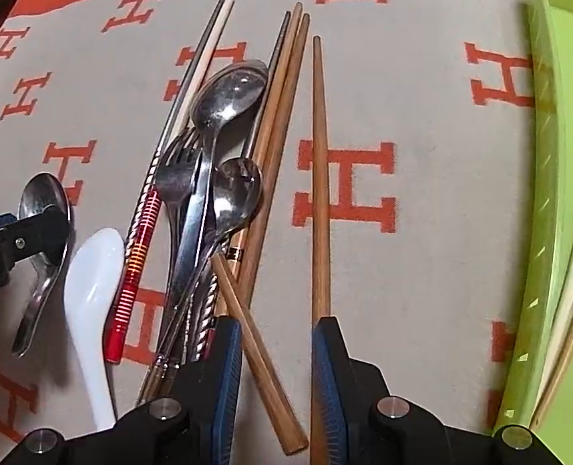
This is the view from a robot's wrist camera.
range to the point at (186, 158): 19.3 cm.
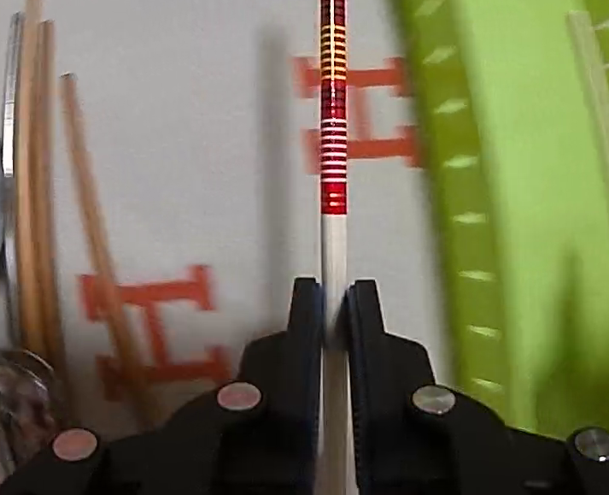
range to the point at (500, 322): 17.1 cm.
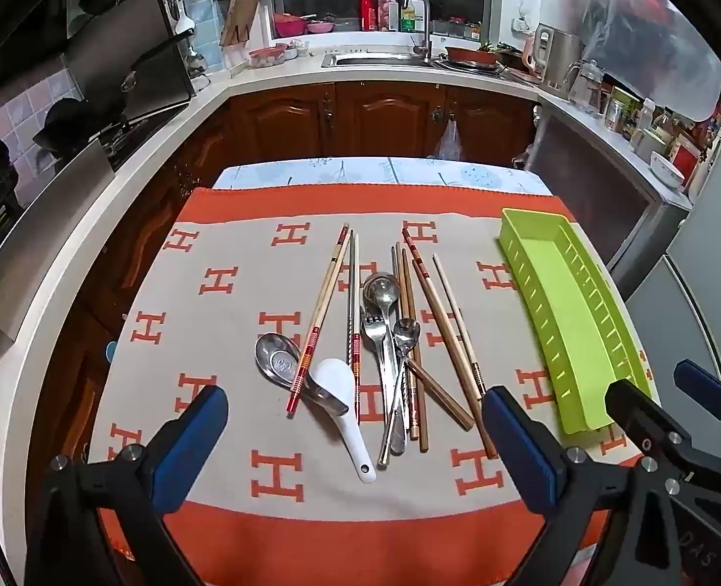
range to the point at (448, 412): 25.8 cm.
